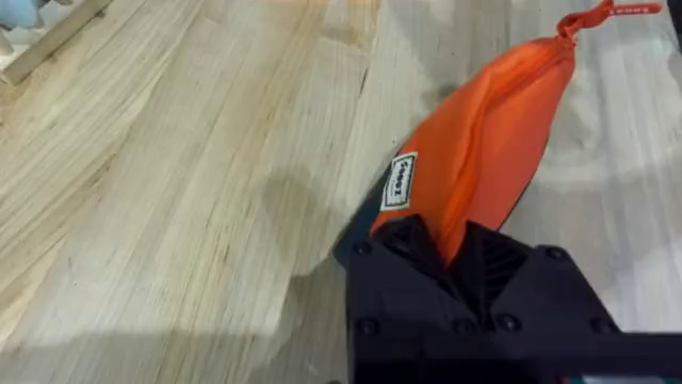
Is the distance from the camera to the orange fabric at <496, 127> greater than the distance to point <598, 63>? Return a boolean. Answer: False
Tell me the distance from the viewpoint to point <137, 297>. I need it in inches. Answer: About 8 inches.
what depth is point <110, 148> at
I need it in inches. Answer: About 9 inches.
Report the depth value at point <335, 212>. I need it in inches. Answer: About 10 inches.
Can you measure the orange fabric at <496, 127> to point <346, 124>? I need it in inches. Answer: About 5 inches.
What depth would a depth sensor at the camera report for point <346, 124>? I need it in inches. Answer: About 11 inches.
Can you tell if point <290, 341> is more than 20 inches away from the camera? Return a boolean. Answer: False
